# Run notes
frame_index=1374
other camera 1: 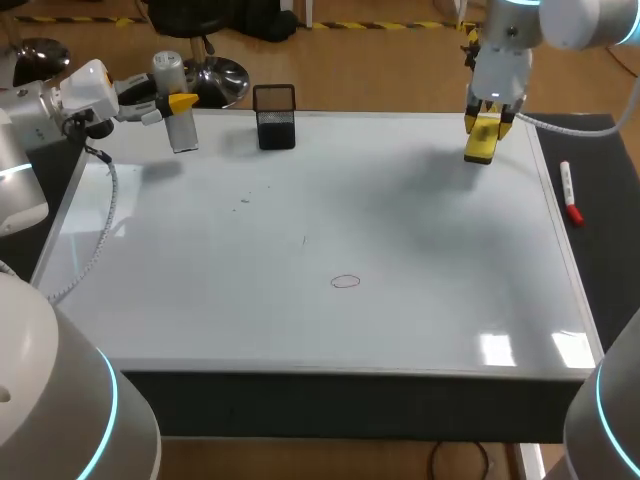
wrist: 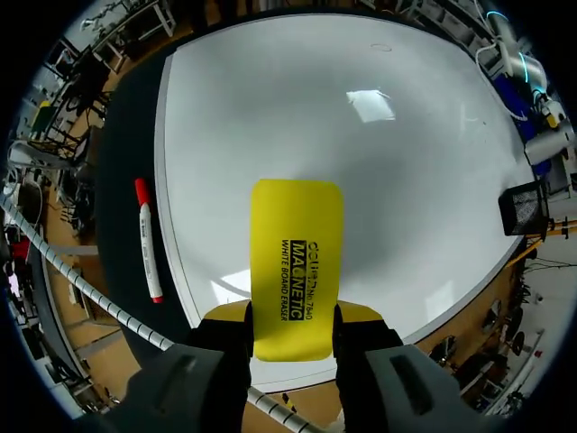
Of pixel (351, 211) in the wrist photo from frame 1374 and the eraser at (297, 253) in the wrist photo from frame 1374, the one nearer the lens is the eraser at (297, 253) in the wrist photo from frame 1374.
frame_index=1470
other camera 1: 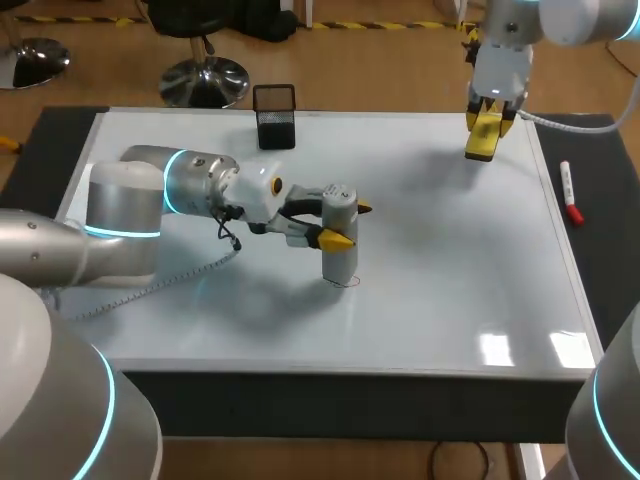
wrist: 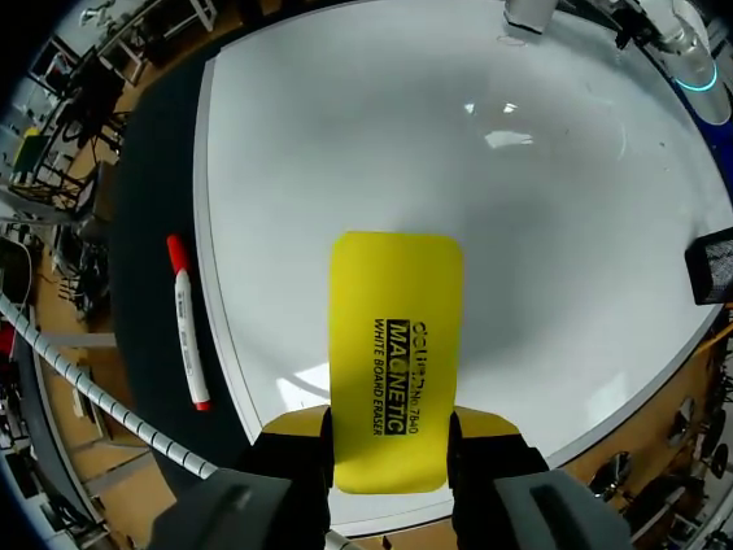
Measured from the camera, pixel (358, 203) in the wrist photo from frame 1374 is 18 centimeters away.
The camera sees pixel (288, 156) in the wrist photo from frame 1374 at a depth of 18 centimeters.
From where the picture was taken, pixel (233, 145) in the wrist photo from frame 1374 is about 18 centimeters away.
